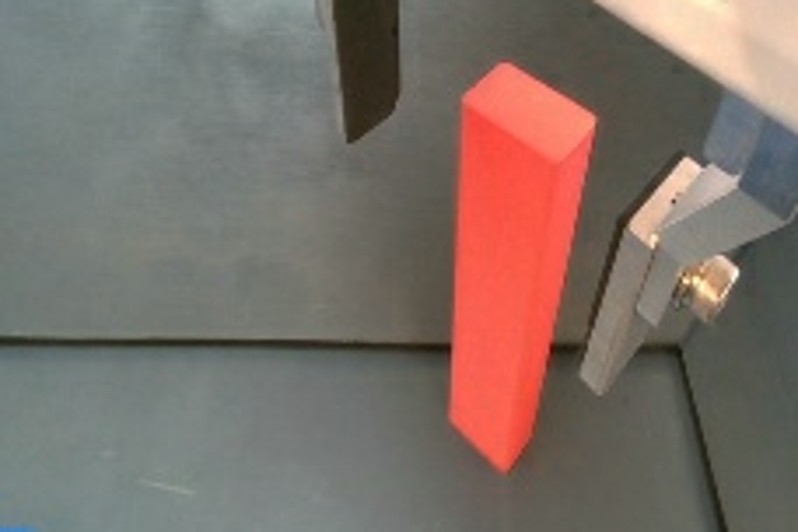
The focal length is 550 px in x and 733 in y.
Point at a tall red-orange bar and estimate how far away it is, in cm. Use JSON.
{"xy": [523, 145], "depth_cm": 17.8}
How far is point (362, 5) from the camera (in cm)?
12.8
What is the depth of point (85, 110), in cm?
30.1
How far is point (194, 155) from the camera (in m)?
0.304
